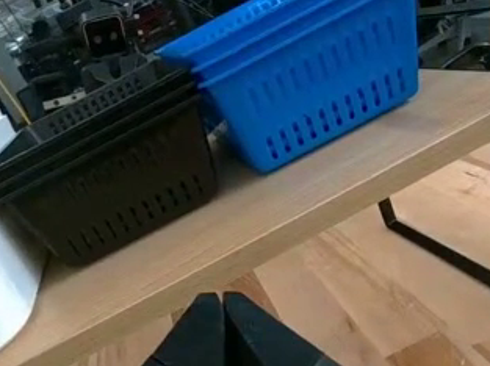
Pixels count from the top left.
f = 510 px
(1) Longest side of the blue basket at <331, 75> — how long, in cm?
Solution: Probably 10.0 cm.
